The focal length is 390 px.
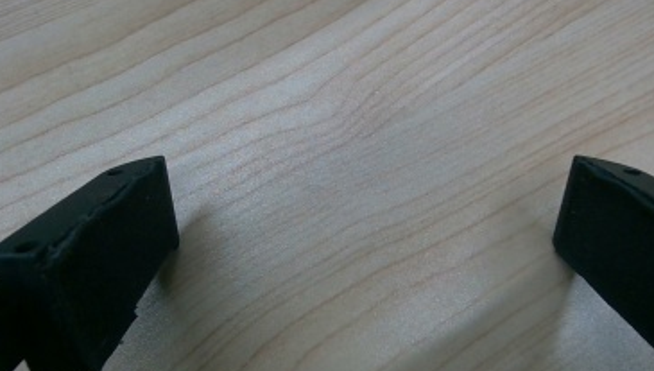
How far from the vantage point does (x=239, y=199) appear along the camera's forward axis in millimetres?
101

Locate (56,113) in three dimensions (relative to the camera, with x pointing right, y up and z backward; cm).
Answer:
(-7.7, 2.0, -11.1)

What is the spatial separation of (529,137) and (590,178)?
0.04m

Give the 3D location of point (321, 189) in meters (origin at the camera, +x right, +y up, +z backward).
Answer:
(-0.001, -0.001, -0.102)

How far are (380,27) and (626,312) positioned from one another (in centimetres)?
9.7

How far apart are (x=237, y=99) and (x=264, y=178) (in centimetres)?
2.6

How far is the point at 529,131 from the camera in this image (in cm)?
10.8

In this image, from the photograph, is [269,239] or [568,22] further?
[568,22]

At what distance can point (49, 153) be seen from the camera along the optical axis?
0.11 meters

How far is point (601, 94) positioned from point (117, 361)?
147mm

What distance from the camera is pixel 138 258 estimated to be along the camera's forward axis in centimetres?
7.3

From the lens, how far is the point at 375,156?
0.346 ft

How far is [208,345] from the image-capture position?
0.09 m

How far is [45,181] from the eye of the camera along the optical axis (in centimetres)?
10.4

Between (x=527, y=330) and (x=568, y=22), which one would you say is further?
(x=568, y=22)

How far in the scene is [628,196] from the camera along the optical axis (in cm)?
6.7

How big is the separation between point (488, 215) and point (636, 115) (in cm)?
5.7

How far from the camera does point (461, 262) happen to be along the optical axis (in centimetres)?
9.5

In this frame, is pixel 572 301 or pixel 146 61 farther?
pixel 146 61

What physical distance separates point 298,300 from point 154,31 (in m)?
0.09

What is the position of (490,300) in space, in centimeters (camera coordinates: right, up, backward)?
(3.9, -2.8, -9.2)
